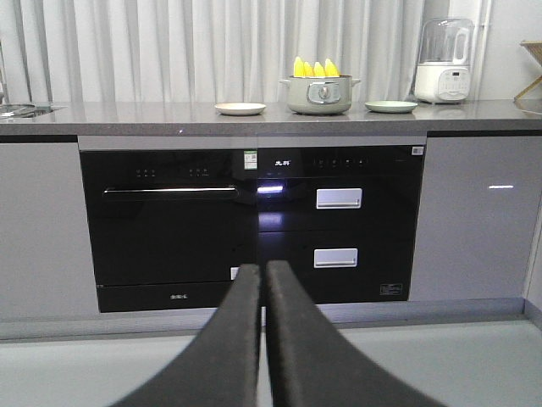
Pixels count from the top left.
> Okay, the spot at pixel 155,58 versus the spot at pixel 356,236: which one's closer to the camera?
spot at pixel 356,236
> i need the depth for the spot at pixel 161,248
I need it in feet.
4.8
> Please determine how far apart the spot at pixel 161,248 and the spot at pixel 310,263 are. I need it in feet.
1.8
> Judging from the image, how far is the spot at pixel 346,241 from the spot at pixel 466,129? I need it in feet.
1.8
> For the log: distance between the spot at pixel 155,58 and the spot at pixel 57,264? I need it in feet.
3.2
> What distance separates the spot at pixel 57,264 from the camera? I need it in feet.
4.8
